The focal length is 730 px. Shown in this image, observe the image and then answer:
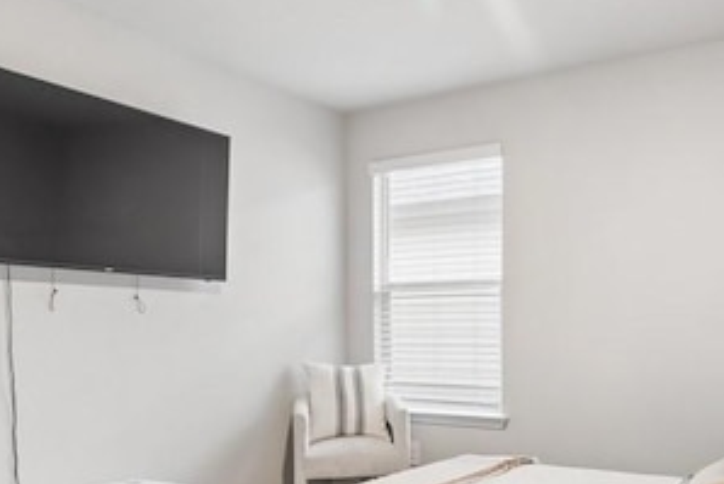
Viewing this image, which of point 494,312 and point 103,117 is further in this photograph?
point 494,312

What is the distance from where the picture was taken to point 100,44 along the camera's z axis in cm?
373

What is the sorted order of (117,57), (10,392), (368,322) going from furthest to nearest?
(368,322)
(117,57)
(10,392)

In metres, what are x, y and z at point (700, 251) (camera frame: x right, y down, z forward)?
(1.70, 0.04, 3.50)

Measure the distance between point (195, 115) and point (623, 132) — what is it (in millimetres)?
2235

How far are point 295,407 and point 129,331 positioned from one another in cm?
96

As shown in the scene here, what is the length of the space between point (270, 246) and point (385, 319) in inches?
35.2

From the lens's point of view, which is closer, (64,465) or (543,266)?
(64,465)

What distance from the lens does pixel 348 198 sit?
4980mm

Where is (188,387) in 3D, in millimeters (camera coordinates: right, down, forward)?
(-878, 767, 3892)

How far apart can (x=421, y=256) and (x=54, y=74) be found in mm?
2170

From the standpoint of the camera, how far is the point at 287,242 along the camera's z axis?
455cm

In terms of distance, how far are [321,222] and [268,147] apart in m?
0.59

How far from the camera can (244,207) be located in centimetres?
430

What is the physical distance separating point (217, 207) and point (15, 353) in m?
1.20

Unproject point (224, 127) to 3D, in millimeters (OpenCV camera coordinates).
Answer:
(-710, -589, 4252)

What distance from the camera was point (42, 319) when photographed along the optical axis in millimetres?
3356

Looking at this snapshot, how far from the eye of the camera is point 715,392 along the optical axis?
3358 millimetres

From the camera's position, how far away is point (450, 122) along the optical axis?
4537 mm

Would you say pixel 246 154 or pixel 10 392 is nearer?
pixel 10 392

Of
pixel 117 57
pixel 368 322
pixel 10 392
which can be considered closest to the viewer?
pixel 10 392

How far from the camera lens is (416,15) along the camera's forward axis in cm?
352

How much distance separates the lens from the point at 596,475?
2604 mm
